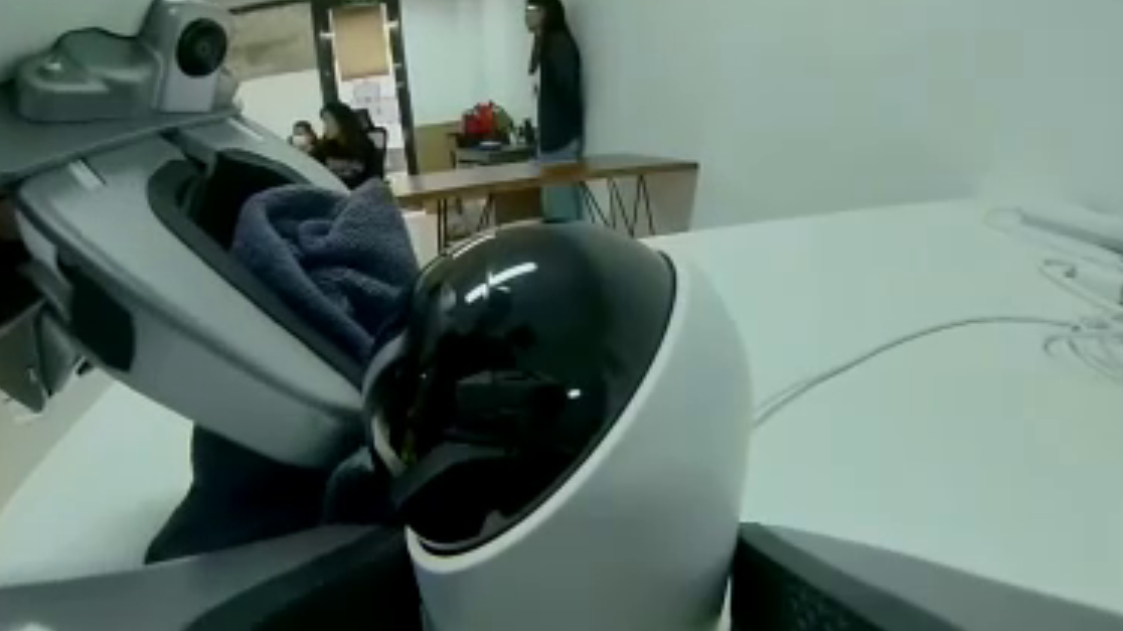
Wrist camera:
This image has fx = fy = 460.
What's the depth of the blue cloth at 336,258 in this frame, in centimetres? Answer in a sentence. Relative to the camera, the blue cloth at 336,258 sits at a depth of 11 centimetres.
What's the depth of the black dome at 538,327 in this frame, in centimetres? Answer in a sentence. Relative to the camera, the black dome at 538,327 sits at a depth of 6 centimetres.
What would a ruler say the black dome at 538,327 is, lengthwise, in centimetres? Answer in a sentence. The longest side of the black dome at 538,327 is approximately 5 centimetres.
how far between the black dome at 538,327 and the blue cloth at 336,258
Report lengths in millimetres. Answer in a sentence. The segment joining the black dome at 538,327 and the blue cloth at 336,258 has a length of 72 millimetres.
